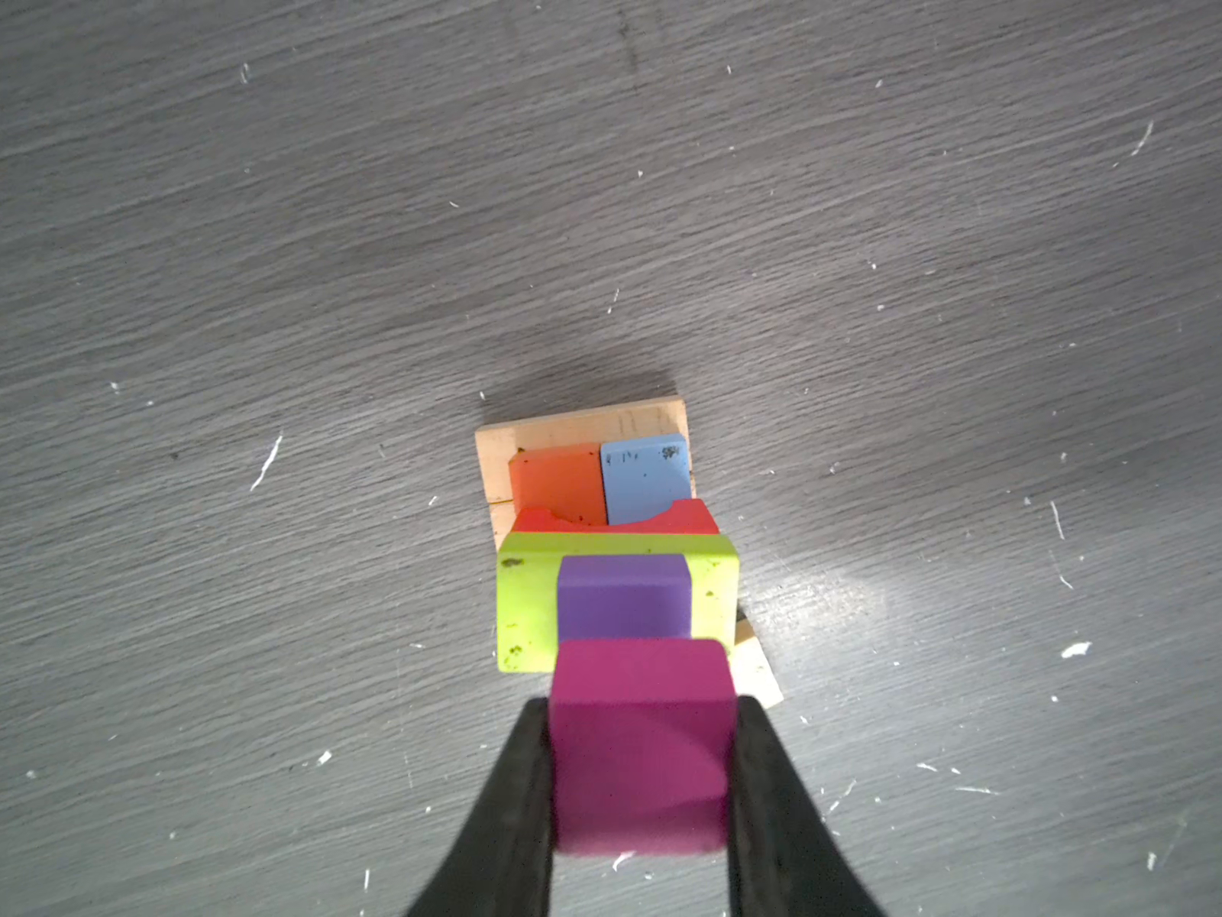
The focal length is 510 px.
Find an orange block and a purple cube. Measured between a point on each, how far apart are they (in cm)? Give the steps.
Orange block: at (554, 475), depth ≈ 16.7 cm
Purple cube: at (621, 594), depth ≈ 11.3 cm
Gap in the image plane ≈ 3.1 cm
Depth gap = 16.7 - 11.3 = 5.4 cm
Total distance = √(gap in the image plane² + depth gap²) = √(3.1² + 5.4²) = 6.2 cm
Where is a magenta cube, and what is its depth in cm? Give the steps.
Pixel: (641, 708)
Edges: (552, 747), (731, 747)
Span in the image = 731 - 552 = 179 px
Physical span ≈ 2.8 cm
Distance from the camera = focal length · physical span / span in the image = 510 · 2.8 / 179 = 8.0 cm
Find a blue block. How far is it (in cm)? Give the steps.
Pixel: (646, 466)
Edges: (603, 485), (689, 472)
Span in the image = √((689 - 603)² + (485 - 472)²) = 87 px
Physical span ≈ 2.9 cm
Distance from the camera = focal length · physical span / span in the image = 510 · 2.9 / 87 = 17.0 cm
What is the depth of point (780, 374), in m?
0.196
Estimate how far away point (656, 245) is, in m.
0.186
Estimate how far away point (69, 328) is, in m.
0.180
